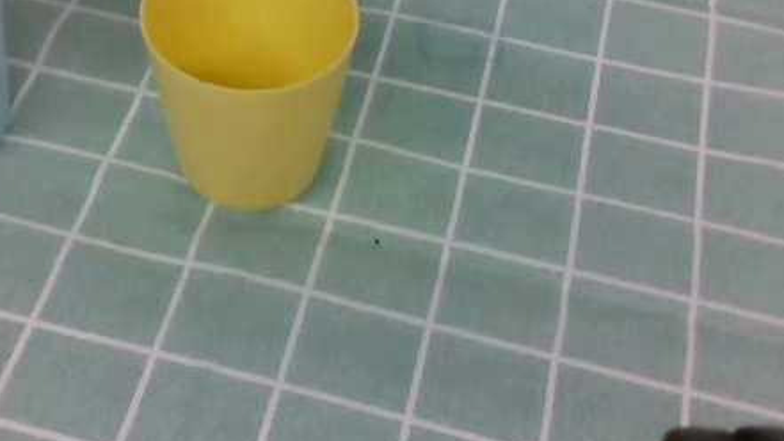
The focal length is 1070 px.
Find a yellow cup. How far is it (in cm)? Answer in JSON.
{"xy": [251, 70], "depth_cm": 44.8}
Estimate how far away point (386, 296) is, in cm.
41.6
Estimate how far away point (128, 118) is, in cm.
46.1
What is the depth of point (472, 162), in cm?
45.8
